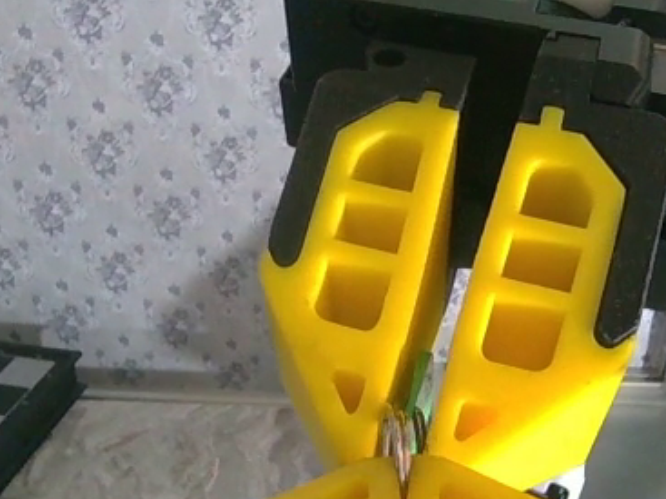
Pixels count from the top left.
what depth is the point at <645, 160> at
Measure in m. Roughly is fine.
~0.11 m.
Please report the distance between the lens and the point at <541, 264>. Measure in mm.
~110 mm.
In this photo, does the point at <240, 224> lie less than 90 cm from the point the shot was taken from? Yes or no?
Yes.
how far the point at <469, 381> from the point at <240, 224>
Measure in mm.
~638 mm.
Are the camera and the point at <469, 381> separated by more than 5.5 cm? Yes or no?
Yes.
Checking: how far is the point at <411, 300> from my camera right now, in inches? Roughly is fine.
~4 in.
